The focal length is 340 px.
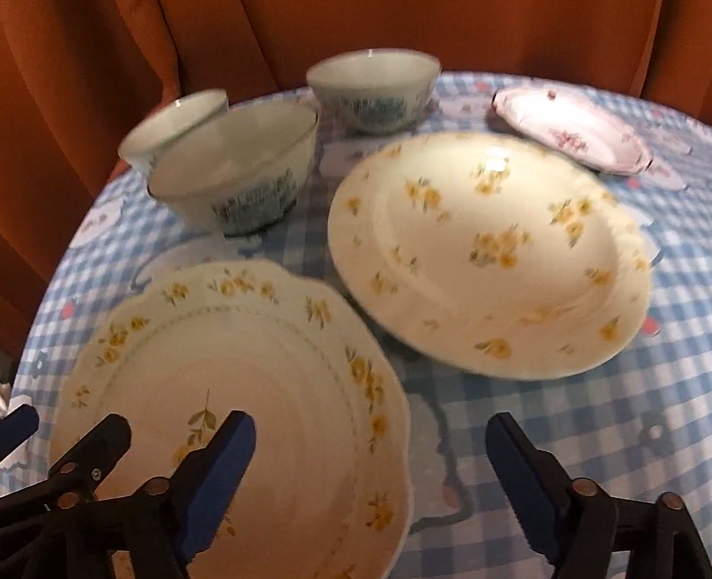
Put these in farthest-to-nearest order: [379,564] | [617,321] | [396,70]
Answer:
[396,70], [617,321], [379,564]

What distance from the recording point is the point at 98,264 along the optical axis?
0.27m

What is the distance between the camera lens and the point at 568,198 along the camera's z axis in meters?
0.21

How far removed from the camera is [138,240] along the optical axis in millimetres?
277

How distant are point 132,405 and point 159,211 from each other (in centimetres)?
20.9

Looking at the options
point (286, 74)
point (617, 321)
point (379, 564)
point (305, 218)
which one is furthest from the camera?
point (286, 74)

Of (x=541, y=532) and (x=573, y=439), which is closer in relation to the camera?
(x=541, y=532)

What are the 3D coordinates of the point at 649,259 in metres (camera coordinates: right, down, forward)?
(0.228, -0.031, 0.194)

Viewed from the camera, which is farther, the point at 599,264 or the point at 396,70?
the point at 396,70

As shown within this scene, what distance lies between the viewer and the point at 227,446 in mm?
86

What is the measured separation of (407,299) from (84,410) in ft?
0.67

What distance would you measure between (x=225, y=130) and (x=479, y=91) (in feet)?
1.06

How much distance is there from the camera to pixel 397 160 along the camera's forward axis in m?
0.23

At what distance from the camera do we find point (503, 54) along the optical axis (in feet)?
1.22

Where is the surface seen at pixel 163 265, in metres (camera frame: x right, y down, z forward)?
(-0.159, -0.023, 0.249)

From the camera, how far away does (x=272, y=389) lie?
0.17m

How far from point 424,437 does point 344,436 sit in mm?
40

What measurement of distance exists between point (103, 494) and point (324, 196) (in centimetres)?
26.3

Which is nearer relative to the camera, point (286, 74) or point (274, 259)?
point (274, 259)

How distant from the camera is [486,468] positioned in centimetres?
13.7

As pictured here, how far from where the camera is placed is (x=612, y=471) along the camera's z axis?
121 millimetres

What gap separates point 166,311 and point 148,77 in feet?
1.53

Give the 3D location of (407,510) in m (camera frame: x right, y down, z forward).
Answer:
(0.018, 0.077, 0.101)
